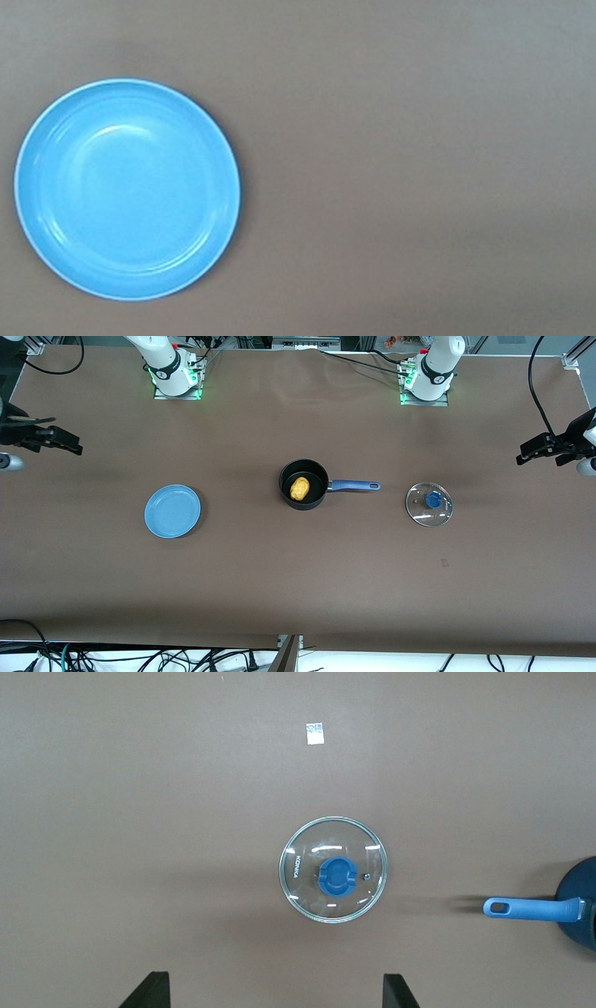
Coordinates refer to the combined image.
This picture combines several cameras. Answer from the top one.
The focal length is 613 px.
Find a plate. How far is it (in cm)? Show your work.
Pixel: (127, 210)
Edge pixels: (15, 189), (242, 189)
Apparent size = 242 − 15 = 227 px
Actual size ≈ 20.0 cm
Depth = focal length × actual size ÷ apparent size = 613 × 20.0 ÷ 227 = 54.0 cm
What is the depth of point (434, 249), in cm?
58.0
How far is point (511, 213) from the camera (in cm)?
57.2
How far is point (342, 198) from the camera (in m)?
0.567
